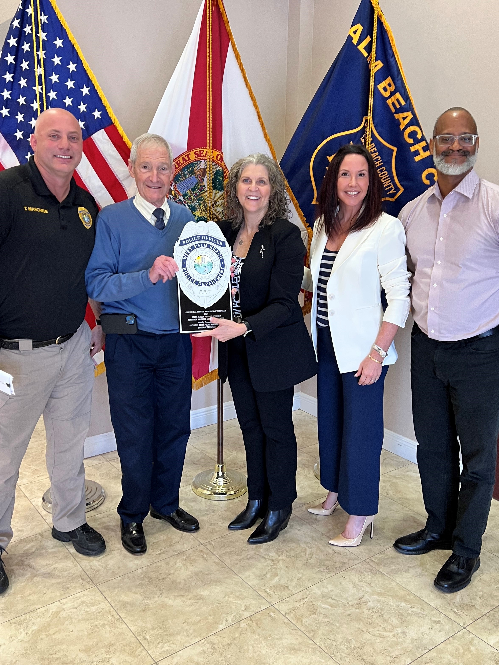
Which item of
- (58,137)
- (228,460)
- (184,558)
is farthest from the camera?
(228,460)

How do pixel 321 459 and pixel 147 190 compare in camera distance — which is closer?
pixel 147 190

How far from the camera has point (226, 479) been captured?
10.0 feet

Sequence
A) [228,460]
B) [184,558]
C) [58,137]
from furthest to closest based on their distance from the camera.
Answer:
[228,460]
[184,558]
[58,137]

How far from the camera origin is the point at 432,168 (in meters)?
2.71

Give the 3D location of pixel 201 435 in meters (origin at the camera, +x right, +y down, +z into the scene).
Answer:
(-0.30, 0.64, 3.67)

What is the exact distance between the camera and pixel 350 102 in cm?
285

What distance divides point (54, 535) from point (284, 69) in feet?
9.84

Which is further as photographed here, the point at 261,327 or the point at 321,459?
the point at 321,459

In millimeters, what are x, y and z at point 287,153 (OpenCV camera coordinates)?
(200, -946, 3062)

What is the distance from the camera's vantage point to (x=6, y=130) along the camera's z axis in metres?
2.57

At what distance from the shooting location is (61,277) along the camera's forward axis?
2.11 meters

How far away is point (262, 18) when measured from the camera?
3528mm

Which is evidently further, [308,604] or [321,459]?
[321,459]

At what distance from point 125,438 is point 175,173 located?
129cm

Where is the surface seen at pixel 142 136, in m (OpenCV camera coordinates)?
(-0.42, -0.76, 2.24)

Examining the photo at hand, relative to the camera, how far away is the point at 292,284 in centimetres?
226

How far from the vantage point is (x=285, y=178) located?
307 centimetres

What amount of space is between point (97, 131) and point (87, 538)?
1.84 meters

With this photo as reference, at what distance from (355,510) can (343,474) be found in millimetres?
156

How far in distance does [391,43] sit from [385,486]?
2.20 metres

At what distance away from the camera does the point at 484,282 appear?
2.10m

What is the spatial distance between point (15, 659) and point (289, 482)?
1171 millimetres
